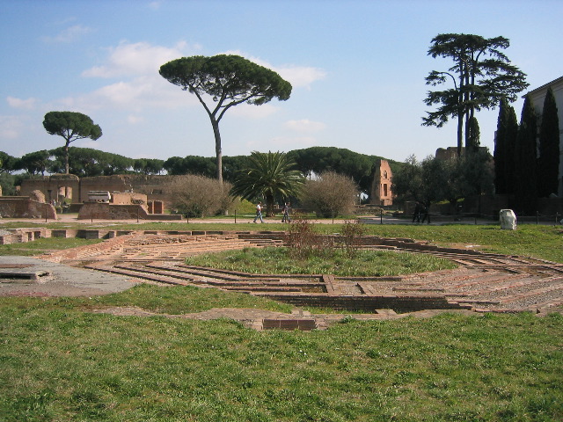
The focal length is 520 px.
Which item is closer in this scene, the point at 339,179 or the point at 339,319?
the point at 339,319

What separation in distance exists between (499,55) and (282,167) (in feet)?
53.5

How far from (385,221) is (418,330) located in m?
21.4

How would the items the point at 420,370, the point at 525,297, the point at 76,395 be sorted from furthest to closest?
the point at 525,297 > the point at 420,370 > the point at 76,395

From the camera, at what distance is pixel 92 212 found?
1158 inches

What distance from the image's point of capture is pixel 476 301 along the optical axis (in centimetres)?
802

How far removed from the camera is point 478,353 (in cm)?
507

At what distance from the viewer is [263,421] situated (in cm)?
353

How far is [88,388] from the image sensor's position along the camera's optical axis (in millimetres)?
3910

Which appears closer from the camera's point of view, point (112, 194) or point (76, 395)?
point (76, 395)

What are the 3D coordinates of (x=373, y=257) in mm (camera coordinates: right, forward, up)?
(2340, 13148, -1176)

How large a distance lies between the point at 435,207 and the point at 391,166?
96.2 feet

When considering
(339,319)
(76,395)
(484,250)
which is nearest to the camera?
(76,395)

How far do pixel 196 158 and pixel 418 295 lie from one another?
59124 mm

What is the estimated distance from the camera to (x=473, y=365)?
4719mm

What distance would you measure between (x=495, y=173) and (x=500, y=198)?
7.89ft

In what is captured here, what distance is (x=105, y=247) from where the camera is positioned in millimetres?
15312

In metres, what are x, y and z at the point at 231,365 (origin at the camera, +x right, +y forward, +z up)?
(-0.44, 4.57, -1.37)

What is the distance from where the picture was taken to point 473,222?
2627 cm

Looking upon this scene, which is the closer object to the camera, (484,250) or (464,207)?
(484,250)

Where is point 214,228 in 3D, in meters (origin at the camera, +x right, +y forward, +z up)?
(-2.86, 21.95, -0.73)

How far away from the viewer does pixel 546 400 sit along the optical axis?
3.80 metres

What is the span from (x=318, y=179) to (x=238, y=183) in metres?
5.07
